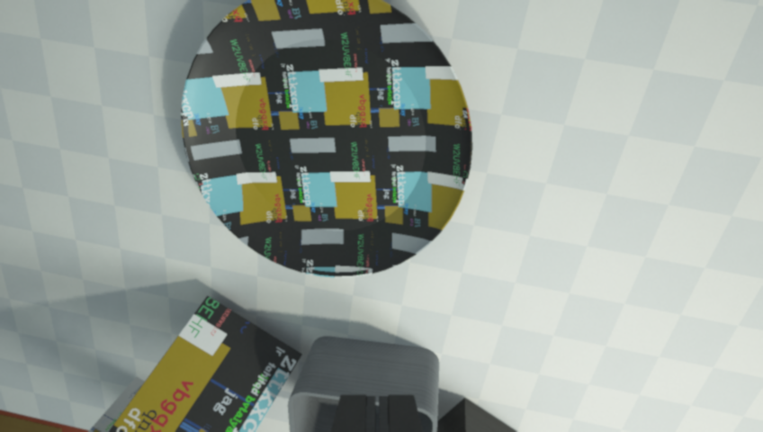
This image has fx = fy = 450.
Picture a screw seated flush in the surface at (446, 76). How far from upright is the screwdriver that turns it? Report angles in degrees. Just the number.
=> 37
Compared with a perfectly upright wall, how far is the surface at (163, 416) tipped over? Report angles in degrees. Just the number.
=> 45
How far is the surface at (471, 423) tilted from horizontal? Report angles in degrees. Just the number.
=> 90
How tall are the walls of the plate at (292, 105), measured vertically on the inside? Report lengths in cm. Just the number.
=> 1.8
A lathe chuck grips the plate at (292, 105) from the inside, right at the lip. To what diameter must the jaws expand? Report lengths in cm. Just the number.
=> 19.6
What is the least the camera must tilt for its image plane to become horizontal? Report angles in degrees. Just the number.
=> 25
